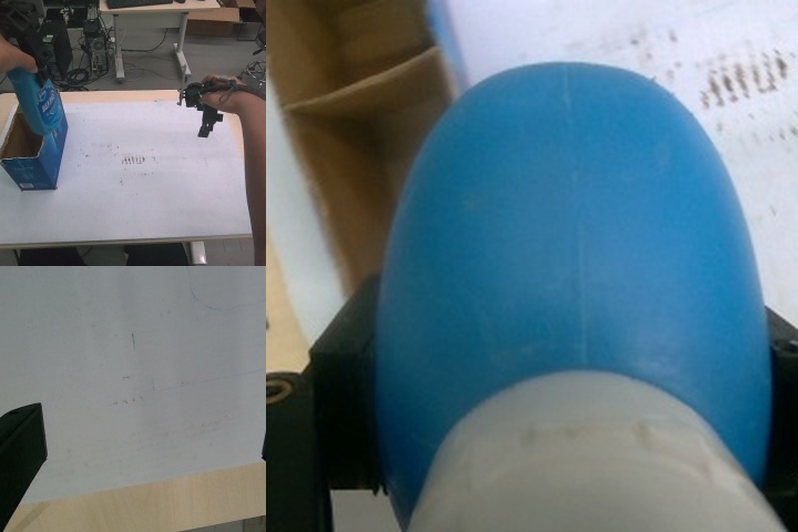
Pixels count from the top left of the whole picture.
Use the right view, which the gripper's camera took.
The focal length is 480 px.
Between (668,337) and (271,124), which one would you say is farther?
(271,124)

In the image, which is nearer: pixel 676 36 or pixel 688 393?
pixel 688 393

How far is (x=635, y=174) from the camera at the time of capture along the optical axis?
74mm

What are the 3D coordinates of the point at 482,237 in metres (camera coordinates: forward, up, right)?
(0.070, 0.004, -0.007)

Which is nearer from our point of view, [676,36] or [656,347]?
[656,347]

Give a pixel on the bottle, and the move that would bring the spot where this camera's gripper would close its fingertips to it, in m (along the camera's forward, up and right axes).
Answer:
(579, 275), offset (-0.046, 0.006, 0.006)

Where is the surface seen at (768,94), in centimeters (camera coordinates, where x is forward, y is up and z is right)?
(42.4, 14.6, 20.0)

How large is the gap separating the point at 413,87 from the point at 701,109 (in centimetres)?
24.8

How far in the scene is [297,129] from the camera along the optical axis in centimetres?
27.2

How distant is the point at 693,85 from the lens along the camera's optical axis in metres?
0.422

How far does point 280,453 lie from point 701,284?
6.0 centimetres

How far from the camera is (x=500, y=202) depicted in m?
0.072

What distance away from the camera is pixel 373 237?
354 mm

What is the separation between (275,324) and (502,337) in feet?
1.636

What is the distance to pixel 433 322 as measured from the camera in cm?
6.9

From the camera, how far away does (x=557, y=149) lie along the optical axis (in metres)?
0.074

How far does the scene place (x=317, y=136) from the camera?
0.299m

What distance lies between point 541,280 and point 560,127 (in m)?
0.025
